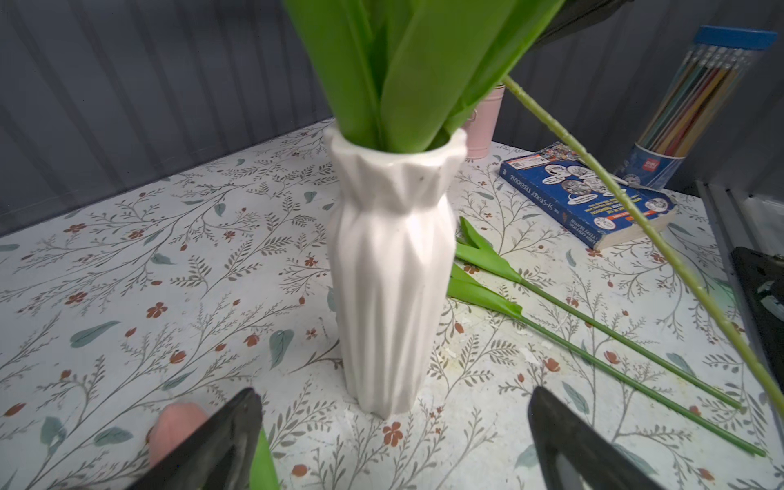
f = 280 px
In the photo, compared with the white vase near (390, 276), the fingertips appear lower.
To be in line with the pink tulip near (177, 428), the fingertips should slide 12.7 cm left.
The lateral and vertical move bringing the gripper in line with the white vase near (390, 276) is 0.1 cm left and 3.0 cm up.
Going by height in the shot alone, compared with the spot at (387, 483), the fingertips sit higher.
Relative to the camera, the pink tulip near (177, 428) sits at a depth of 16.2 cm.
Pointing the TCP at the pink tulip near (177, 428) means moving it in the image down.
